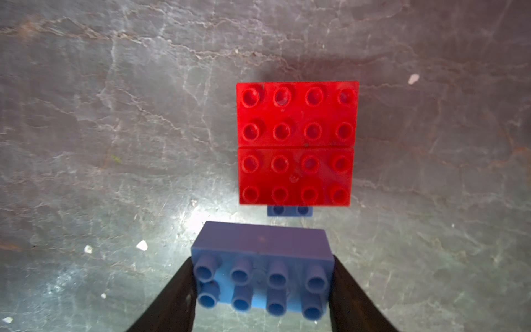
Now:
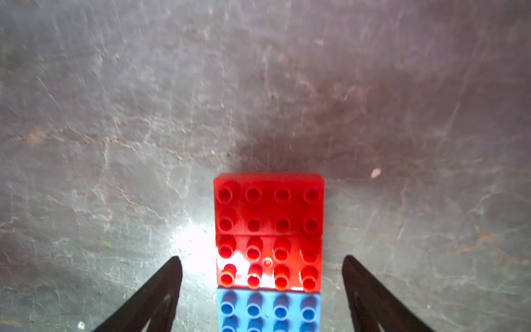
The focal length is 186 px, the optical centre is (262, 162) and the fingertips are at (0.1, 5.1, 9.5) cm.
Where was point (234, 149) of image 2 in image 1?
[261, 48]
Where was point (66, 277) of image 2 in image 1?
[70, 197]
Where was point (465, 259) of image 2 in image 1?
[496, 175]
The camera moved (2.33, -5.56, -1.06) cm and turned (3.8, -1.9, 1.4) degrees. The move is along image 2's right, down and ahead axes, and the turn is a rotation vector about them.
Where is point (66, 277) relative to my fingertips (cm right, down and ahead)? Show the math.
In image 1: (70, 197)
Lens distortion: small, but non-square pixels can throw off triangulation
Estimated depth ≈ 16.5 cm
Right of the camera ≈ -17.4 cm
Down from the camera ≈ 9.6 cm
Offset = (right, down, depth) - fingertips = (-17.4, 9.6, 16.5) - (0.1, 5.1, 9.5) = (-17.5, 4.5, 7.0) cm
Between the fingers? no
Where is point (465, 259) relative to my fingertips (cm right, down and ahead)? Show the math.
In image 1: (496, 175)
Lens distortion: small, but non-square pixels can throw off triangulation
Estimated depth ≈ 14.3 cm
Right of the camera ≈ 15.7 cm
Down from the camera ≈ 7.0 cm
Offset = (right, down, depth) - fingertips = (15.7, 7.0, 14.3) - (0.1, 5.1, 9.5) = (15.6, 1.9, 4.8) cm
Between the fingers? no
